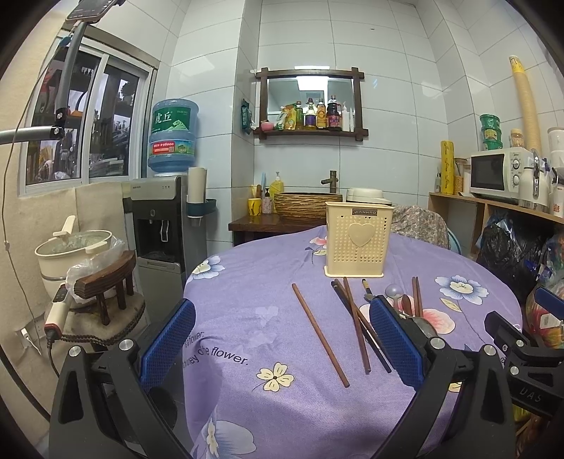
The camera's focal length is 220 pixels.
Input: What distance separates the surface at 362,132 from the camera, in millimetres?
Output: Approx. 1242 mm
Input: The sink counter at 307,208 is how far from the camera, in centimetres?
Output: Approx. 104.2 cm
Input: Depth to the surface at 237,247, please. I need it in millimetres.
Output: Approx. 637 mm
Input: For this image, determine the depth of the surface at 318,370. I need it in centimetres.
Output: Approx. 20.5 cm
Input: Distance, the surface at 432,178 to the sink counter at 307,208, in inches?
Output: Approx. 40.8 in
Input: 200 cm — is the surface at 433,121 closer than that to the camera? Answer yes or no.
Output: Yes
